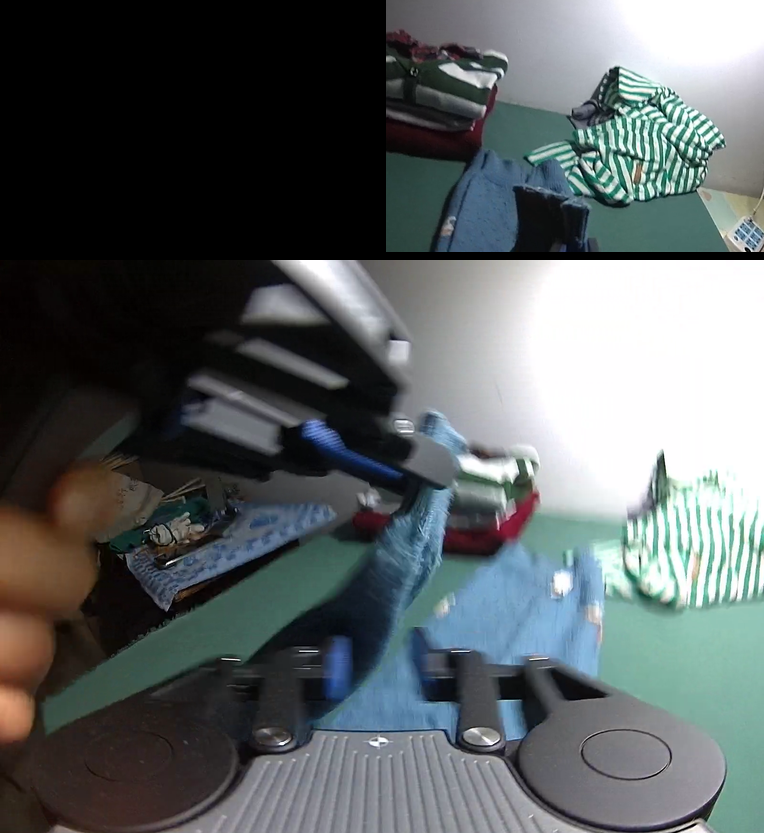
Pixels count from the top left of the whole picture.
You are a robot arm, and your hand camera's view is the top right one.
How long would a straight line from the power strip at pixel <747, 238> to the crumpled green-and-white striped shirt at pixel <642, 148> be?
Approx. 403 mm.
Can I get the width of the crumpled green-and-white striped shirt at pixel <642, 148>?
Approx. 300 mm.
